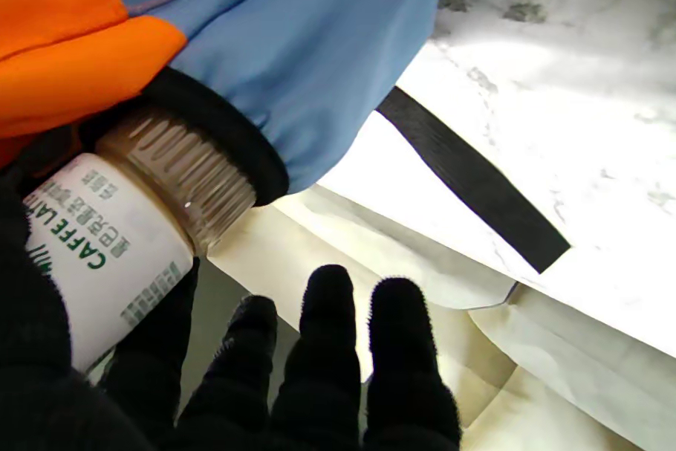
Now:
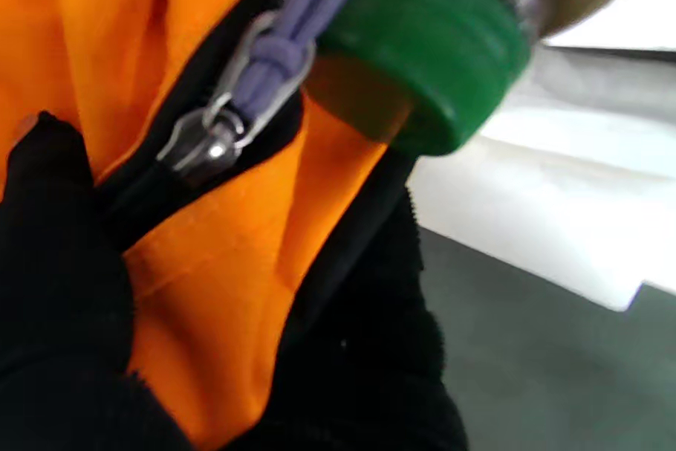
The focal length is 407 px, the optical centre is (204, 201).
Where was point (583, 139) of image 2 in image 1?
[366, 249]
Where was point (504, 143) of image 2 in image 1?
[318, 237]
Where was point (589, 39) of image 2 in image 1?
[352, 197]
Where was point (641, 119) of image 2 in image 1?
[402, 245]
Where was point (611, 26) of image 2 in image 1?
[362, 195]
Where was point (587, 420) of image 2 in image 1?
out of view
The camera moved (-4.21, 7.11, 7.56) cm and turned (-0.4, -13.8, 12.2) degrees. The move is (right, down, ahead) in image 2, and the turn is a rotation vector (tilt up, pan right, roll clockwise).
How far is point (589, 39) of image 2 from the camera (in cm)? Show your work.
Same point in image 1: (352, 197)
Lens distortion: too large to triangulate
Depth by eye ≈ 29.8 cm
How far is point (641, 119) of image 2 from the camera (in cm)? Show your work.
Same point in image 1: (402, 245)
Lens distortion: too large to triangulate
Depth by eye ≈ 42.4 cm
